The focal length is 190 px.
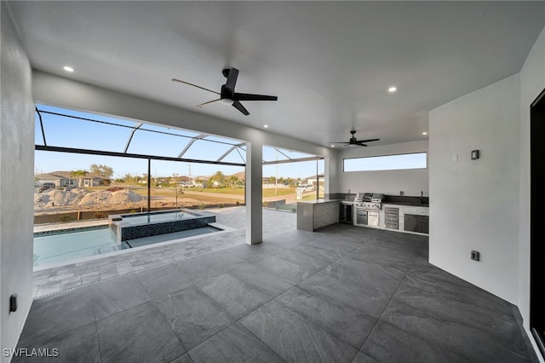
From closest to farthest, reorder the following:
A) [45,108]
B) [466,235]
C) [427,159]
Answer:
[466,235] < [45,108] < [427,159]

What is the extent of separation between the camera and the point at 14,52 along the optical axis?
164 cm

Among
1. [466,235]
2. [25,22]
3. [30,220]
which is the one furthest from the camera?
[466,235]

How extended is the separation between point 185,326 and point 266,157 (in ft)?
26.3

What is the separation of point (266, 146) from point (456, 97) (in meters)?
3.64

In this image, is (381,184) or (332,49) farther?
(381,184)

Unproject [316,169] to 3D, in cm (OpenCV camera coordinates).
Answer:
(184, -52, 805)

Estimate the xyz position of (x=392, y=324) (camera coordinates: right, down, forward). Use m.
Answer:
(1.23, 1.47, 1.98)

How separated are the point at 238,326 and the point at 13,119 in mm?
2740

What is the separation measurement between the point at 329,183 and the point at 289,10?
632cm

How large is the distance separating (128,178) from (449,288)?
25.8 ft

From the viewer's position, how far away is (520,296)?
7.08ft

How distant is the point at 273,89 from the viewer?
2.78m

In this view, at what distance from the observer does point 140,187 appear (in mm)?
6152

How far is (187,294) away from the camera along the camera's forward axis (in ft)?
8.27

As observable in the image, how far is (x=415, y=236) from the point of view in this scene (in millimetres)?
5324

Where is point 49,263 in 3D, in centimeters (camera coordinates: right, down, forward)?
(-379, 140, 328)

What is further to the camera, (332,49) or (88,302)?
(88,302)

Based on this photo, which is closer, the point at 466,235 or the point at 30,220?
the point at 30,220

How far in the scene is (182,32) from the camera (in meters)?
1.72

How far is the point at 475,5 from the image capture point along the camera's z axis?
55.9 inches

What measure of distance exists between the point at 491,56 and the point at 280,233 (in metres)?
4.94

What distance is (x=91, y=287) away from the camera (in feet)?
8.61
